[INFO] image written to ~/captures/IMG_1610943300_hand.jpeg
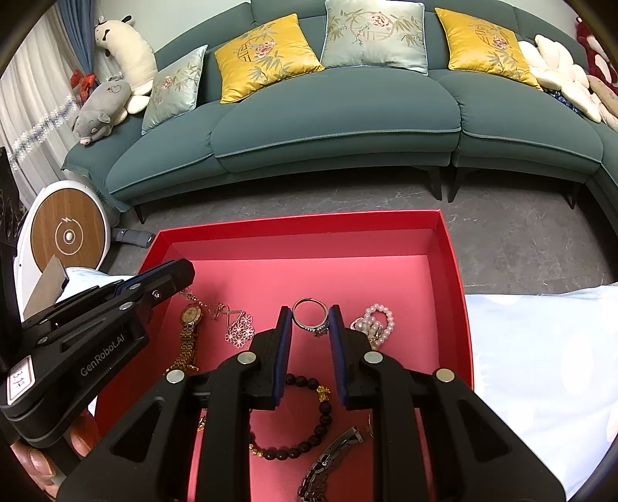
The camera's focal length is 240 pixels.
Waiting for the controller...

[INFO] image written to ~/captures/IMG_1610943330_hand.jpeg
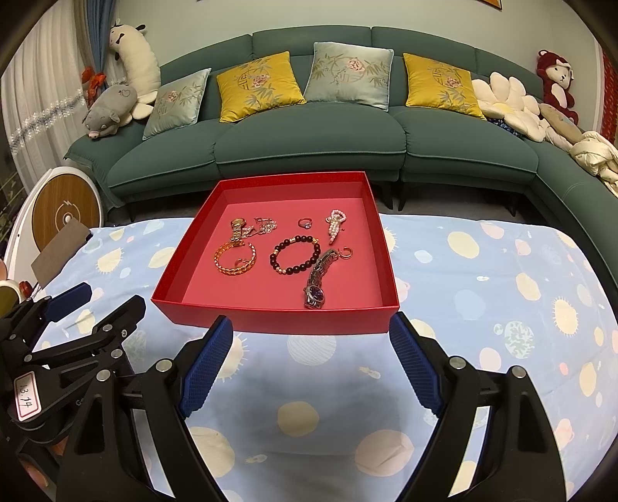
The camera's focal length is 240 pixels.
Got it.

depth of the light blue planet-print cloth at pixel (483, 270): 9.8 inches.
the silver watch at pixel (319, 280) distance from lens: 10.3 inches.
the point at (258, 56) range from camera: 40.9 inches.
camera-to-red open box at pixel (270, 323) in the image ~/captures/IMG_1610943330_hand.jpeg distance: 8.1 inches.
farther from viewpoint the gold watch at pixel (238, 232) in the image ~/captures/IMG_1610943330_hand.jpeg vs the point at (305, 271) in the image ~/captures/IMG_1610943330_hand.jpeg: The gold watch at pixel (238, 232) in the image ~/captures/IMG_1610943330_hand.jpeg.
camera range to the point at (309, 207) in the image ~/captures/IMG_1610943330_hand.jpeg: 14.6 inches.
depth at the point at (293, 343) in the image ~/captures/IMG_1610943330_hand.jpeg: 8.4 inches.
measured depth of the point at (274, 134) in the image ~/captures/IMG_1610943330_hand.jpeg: 30.2 inches.
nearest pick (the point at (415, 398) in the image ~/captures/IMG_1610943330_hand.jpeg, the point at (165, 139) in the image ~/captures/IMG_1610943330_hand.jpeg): The point at (415, 398) in the image ~/captures/IMG_1610943330_hand.jpeg.
